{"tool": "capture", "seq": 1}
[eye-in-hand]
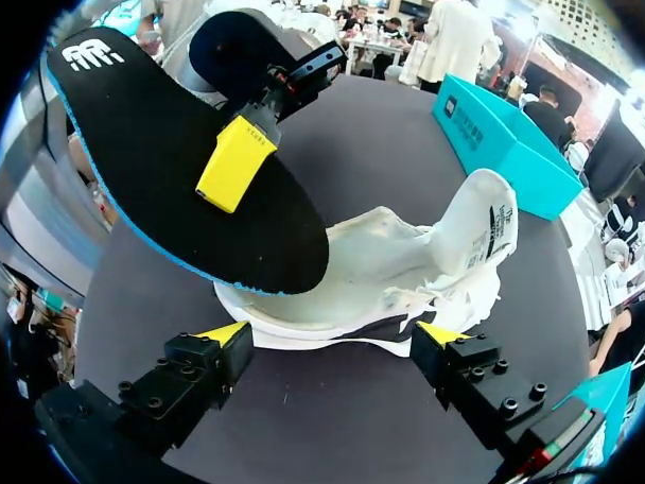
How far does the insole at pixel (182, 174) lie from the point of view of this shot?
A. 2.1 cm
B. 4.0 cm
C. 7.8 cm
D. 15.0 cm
C. 7.8 cm
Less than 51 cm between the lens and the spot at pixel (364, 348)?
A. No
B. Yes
B. Yes
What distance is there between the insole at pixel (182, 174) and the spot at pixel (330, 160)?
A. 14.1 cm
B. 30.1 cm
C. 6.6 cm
B. 30.1 cm
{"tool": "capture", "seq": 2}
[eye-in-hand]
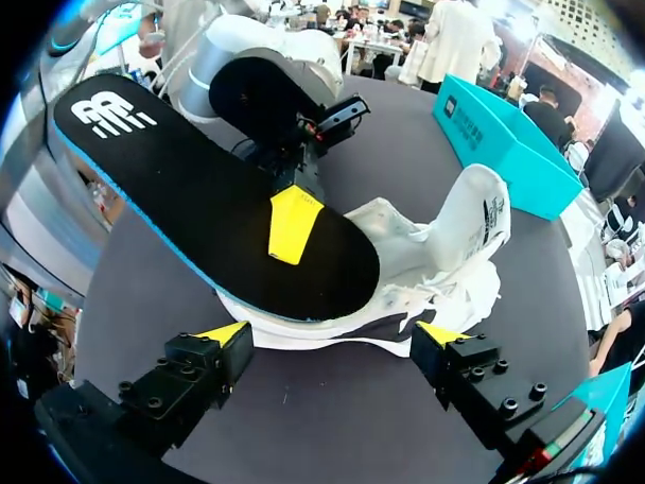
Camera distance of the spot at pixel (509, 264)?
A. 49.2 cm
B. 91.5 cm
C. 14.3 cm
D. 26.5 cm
D. 26.5 cm
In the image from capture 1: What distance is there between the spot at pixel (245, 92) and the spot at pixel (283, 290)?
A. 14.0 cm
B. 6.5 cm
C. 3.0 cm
A. 14.0 cm
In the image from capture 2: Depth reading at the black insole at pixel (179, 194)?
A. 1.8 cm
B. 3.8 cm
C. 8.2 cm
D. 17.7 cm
C. 8.2 cm
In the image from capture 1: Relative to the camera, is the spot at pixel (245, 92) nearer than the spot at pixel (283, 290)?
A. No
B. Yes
A. No
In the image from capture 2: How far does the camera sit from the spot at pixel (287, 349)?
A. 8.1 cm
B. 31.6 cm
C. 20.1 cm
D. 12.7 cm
C. 20.1 cm
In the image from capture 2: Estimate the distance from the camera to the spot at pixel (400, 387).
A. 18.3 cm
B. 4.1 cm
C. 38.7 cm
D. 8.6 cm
A. 18.3 cm
